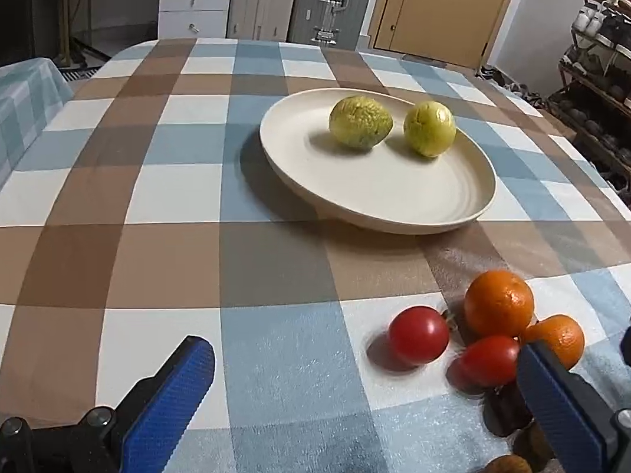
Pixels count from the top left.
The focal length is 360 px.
Operator: how wide is the green fruit at (359, 121), more than 32 millimetres?
Robot: yep
Operator: Determine the physical width of the tomato at (418, 334). Tell me briefly.
Robot: Roughly 29 millimetres.
Operator: From the camera's point of view, is the cream plate at (388, 188) or the tomato at (418, 334) farther away? Answer in a sentence.
Robot: The cream plate is farther.
Operator: Depth of the green fruit at (359, 121) from the viewer? Answer in a sentence.
Robot: That's 276 millimetres.
Operator: Judging from the image, how far is the green fruit at (359, 121) from the cream plate at (388, 188)? Tell me briefly.
Robot: roughly 58 millimetres
